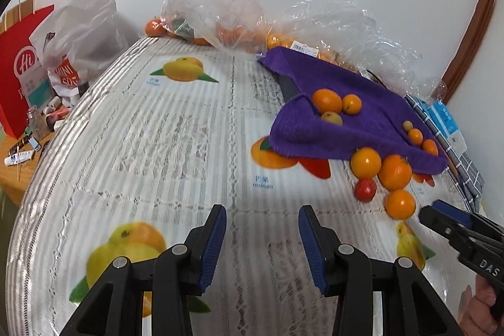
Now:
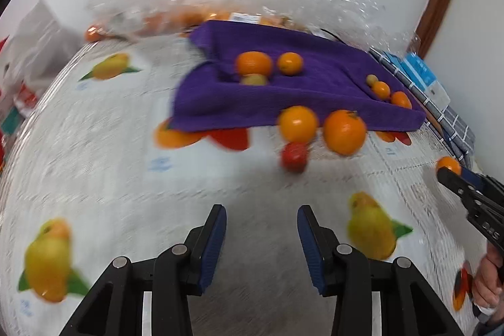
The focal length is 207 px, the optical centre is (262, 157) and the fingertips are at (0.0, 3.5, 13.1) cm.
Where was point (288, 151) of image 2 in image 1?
[361, 184]
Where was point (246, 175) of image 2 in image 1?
[331, 200]
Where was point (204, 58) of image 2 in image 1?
[278, 84]
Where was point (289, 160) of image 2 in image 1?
[362, 192]
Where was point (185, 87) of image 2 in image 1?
[287, 116]
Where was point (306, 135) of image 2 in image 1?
[372, 173]
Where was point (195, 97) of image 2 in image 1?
[298, 128]
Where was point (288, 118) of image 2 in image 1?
[361, 157]
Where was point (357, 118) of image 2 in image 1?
[407, 164]
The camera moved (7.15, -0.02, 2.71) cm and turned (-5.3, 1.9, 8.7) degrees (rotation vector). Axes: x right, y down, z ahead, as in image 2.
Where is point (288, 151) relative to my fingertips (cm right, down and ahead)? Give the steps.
Same point in image 1: (361, 184)
Lens distortion: too large to triangulate
Depth by eye ≈ 15.4 cm
Right of the camera = (x - centre x) · depth / focal length = (288 - 262) · 15.4 / 207 = 1.9 cm
Down from the camera = (y - centre y) · depth / focal length = (151 - 157) · 15.4 / 207 = -0.4 cm
Offset = (right, down, depth) - fingertips = (1.9, -0.4, 15.4) - (0.0, 3.5, 13.1) = (1.9, -3.9, 2.3) cm
Between the fingers? no
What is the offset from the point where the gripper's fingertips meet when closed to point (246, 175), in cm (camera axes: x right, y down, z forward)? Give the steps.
Same point in image 1: (331, 200)
Lens distortion: small
With the camera's turn undone = (331, 200) rotated by (5.3, -1.9, -8.7) degrees = (327, 170)
Shift in x = 327 - 246 = 81 px
Pixels from centre = 327 - 262 = 65 px
Depth = (focal length · move right - pixels from centre · move ahead) / shift = (207 · 7.15 - 65 · 2.71) / 81 = (1480.05 - 176.15) / 81 = 1303.9 / 81 = 16.1 cm
Right of the camera = (x - centre x) · depth / focal length = (246 - 262) · 16.1 / 207 = -1.2 cm
Down from the camera = (y - centre y) · depth / focal length = (175 - 157) · 16.1 / 207 = 1.4 cm
Offset = (right, down, depth) - fingertips = (-1.2, 1.4, 16.1) - (0.0, 3.5, 13.1) = (-1.2, -2.1, 3.0) cm
Between the fingers? no
